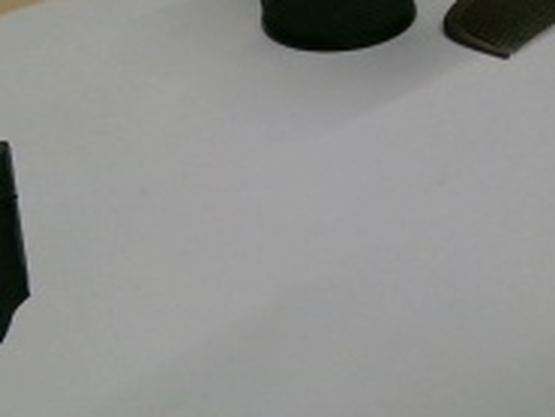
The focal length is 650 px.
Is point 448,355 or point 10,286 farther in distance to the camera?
point 448,355

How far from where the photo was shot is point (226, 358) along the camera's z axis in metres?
0.192

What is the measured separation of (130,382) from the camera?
0.189m

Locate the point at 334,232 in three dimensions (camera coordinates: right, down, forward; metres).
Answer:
(0.020, 0.008, 0.226)

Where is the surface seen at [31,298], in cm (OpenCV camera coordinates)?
(-8.1, 2.9, 21.8)

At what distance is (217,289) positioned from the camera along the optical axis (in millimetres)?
212

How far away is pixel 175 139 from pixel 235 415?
0.453 feet

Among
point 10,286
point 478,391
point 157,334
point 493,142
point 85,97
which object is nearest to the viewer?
point 10,286

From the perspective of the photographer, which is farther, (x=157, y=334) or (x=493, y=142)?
(x=493, y=142)

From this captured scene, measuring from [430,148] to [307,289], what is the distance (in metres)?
0.086

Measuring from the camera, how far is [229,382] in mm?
185

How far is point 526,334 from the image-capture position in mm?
185

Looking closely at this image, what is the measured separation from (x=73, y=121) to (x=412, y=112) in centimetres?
15.4

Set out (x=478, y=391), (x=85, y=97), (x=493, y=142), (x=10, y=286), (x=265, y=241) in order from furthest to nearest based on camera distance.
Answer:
1. (x=85, y=97)
2. (x=493, y=142)
3. (x=265, y=241)
4. (x=478, y=391)
5. (x=10, y=286)

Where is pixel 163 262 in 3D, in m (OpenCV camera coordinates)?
(-0.039, 0.018, 0.224)

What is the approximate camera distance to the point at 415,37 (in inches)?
12.99

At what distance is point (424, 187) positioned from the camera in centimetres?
23.9

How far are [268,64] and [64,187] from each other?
4.70 inches

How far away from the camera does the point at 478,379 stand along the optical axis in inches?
6.97

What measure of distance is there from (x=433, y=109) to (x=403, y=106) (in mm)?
13

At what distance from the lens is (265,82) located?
0.310 meters
